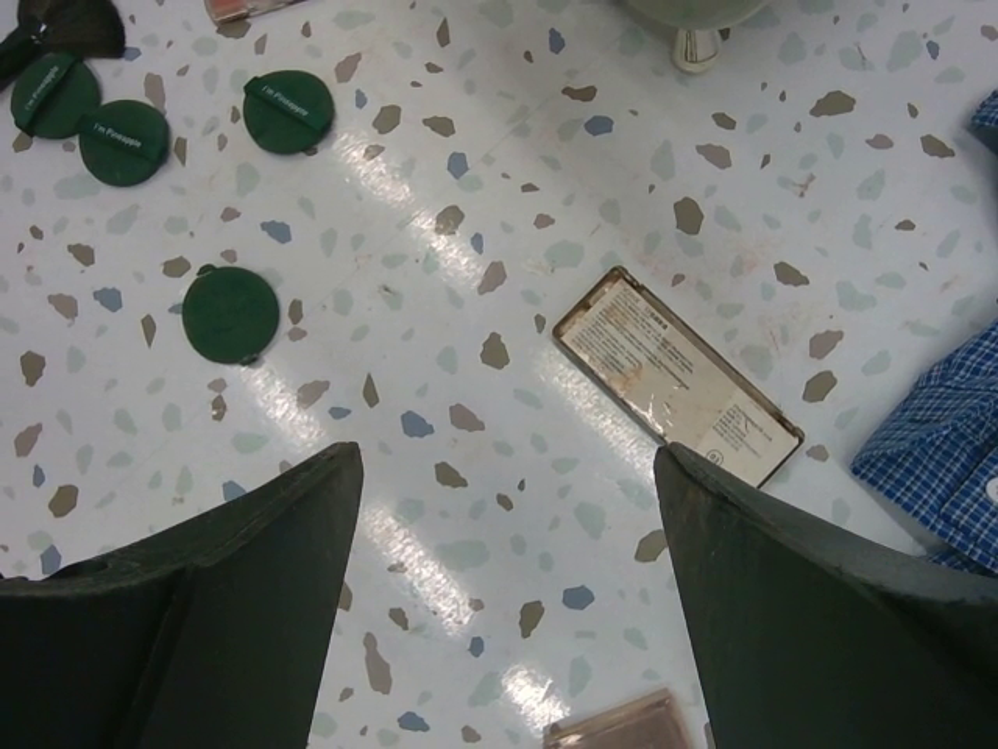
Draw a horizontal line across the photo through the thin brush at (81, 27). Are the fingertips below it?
Yes.
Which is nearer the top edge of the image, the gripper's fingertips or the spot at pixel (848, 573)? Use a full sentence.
The gripper's fingertips are closer to the top edge than the spot at pixel (848, 573).
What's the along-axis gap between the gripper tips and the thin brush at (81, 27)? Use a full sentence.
Only counting the approach direction, the thin brush at (81, 27) is forward of the fingertip plane by 30.6 cm.
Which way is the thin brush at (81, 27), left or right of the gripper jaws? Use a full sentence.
The thin brush at (81, 27) is positioned to the gripper's left.
